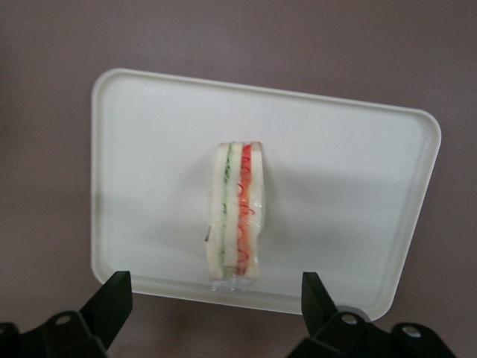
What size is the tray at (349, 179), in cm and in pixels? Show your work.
True size ≈ 38.7 cm
Opposite edges: (91, 175), (417, 220)
Size in pixels = √((417 − 91)² + (220 − 175)²) = 329 px
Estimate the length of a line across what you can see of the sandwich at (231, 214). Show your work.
True size ≈ 5.3 cm
Opposite edges: (211, 213), (263, 218)
Size in pixels = √((263 − 211)² + (218 − 213)²) = 52 px
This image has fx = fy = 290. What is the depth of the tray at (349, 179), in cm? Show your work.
Distance = focal length × true size ÷ size in pixels = 290 × 38.7 ÷ 329 = 34.1 cm
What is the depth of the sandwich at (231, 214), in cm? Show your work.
Distance = focal length × true size ÷ size in pixels = 290 × 5.3 ÷ 52 = 29.6 cm
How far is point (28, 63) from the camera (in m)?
0.314
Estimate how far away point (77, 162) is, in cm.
33.8
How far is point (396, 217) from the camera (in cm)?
33.8
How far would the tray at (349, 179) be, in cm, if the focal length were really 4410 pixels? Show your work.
Distance = focal length × true size ÷ size in pixels = 4410 × 38.7 ÷ 329 = 518.7 cm
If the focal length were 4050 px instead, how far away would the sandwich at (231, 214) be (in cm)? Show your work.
Distance = focal length × true size ÷ size in pixels = 4050 × 5.3 ÷ 52 = 412.8 cm
